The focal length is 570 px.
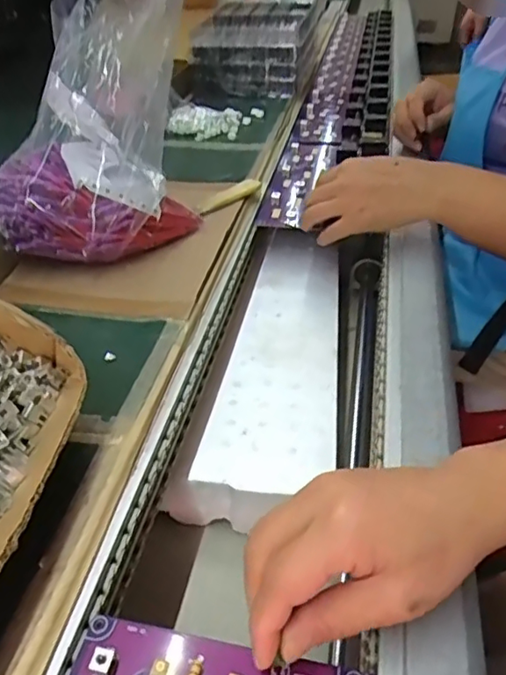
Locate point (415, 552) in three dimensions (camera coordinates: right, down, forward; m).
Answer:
(0.071, 0.095, 0.254)

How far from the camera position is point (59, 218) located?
51.6 centimetres

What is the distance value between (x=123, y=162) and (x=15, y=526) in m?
0.39

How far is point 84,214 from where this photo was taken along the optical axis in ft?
1.76

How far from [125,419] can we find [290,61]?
0.88 m

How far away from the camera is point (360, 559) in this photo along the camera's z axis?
0.815 feet

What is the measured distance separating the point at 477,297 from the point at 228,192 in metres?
0.37

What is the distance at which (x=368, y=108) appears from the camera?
100.2 cm

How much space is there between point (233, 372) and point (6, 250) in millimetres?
243

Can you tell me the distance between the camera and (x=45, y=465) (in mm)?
305

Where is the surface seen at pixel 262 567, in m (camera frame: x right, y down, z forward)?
(0.004, 0.105, 0.261)

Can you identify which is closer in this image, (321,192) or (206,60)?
(321,192)

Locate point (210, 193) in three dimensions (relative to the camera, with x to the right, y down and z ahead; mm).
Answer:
(-52, -174, 699)

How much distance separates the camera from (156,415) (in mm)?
404

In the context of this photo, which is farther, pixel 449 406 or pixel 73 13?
pixel 73 13

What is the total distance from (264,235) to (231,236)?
0.11 meters

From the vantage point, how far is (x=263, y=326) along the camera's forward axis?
58.9 centimetres

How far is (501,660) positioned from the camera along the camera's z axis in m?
1.05

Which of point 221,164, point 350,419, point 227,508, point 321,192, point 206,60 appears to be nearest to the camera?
point 227,508

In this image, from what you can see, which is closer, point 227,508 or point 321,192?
point 227,508

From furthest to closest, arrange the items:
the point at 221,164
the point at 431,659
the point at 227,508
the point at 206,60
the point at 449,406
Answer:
the point at 206,60
the point at 221,164
the point at 227,508
the point at 449,406
the point at 431,659

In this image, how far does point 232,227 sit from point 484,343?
36.5 cm

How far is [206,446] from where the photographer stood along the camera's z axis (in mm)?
451
